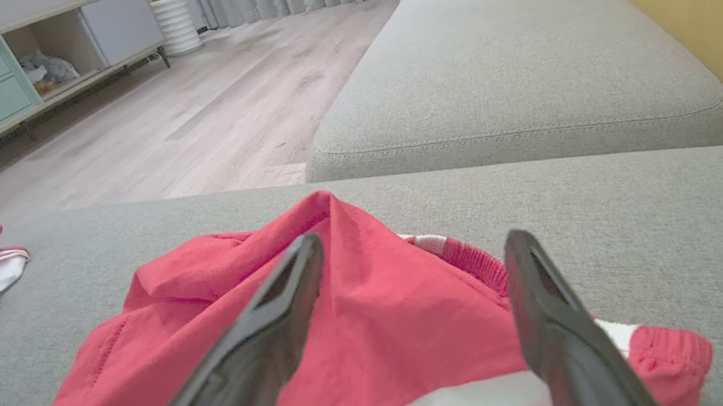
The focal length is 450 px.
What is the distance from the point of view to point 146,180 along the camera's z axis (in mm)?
1572

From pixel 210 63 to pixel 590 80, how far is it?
2.710 metres

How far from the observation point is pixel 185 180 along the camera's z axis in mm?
1488

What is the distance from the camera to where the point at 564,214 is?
306 mm

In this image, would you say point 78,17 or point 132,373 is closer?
point 132,373

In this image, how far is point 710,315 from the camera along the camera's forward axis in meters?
0.210

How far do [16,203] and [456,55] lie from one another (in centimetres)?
170.5

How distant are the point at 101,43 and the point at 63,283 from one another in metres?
2.588

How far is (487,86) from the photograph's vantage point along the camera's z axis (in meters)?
0.591

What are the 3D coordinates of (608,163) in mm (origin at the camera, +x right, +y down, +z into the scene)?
(210, -34, 365)

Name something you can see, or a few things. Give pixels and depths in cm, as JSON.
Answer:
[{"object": "red shorts", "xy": [389, 320], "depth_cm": 19.5}]

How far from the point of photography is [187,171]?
153.7 centimetres

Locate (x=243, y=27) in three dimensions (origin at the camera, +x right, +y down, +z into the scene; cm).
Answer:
(-93.5, -139.8, 372.1)

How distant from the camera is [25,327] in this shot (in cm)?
36.3

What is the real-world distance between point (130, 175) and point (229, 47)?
1.770 m

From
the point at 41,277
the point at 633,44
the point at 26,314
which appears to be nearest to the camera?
the point at 26,314

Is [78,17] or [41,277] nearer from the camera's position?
[41,277]

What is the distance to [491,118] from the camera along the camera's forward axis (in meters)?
0.545
